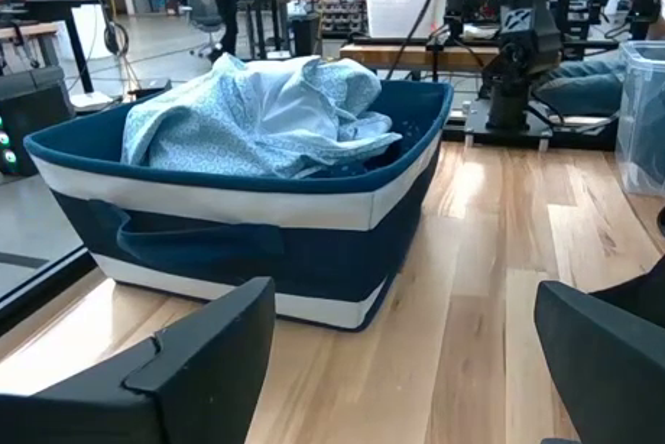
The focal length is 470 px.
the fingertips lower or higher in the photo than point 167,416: Higher.
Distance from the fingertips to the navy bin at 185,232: 21.7 cm.
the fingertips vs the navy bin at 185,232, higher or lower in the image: Lower.
